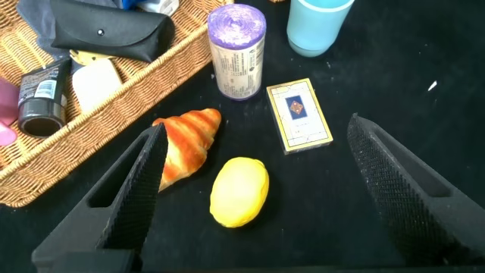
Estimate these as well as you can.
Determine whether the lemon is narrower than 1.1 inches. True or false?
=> false
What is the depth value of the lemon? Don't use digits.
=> ten inches
